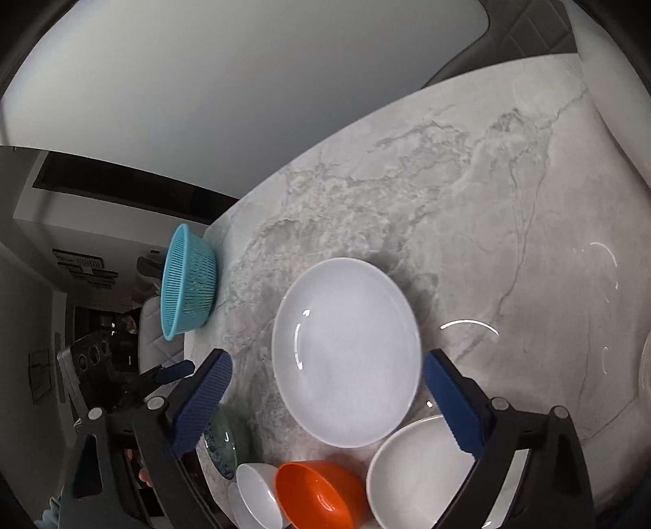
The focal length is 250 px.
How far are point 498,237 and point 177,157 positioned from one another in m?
1.092

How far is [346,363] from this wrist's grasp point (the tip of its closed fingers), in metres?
0.105

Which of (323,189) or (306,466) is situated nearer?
(306,466)

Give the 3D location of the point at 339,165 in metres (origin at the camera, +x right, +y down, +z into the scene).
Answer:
(0.016, -0.140, 0.274)

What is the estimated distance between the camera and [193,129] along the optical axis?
2.202 feet

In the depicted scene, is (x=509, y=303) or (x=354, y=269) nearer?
(x=509, y=303)

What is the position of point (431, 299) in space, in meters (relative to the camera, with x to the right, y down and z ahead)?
(0.080, 0.013, 0.179)

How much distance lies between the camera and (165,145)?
0.709m

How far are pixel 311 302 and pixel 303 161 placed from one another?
0.205 meters

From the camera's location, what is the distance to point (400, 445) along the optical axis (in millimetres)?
167

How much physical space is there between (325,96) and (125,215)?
6.175 feet

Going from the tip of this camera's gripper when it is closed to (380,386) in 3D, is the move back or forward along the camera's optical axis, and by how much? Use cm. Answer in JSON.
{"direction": "forward", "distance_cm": 6.7}

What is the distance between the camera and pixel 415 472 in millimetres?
154

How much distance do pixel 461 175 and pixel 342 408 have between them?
9.26 inches

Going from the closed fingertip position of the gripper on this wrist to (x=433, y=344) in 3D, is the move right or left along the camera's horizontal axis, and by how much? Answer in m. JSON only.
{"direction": "right", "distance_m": 0.079}

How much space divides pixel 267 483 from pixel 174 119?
0.985 meters

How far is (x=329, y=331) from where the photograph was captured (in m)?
0.246

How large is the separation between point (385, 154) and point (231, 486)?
0.581 meters

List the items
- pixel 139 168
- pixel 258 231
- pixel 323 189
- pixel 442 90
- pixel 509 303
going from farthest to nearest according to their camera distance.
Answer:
pixel 139 168 > pixel 258 231 > pixel 323 189 > pixel 442 90 > pixel 509 303

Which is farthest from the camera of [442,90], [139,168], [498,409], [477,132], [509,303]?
[139,168]

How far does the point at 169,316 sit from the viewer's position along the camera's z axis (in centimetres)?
51.6

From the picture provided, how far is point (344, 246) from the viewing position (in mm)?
250

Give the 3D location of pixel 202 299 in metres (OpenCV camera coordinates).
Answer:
(-0.235, 0.031, 0.430)

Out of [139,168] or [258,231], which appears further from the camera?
[139,168]

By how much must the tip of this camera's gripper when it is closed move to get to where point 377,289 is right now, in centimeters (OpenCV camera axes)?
(4.3, -3.1, 8.3)

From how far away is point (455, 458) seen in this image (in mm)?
136

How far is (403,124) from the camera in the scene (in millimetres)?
216
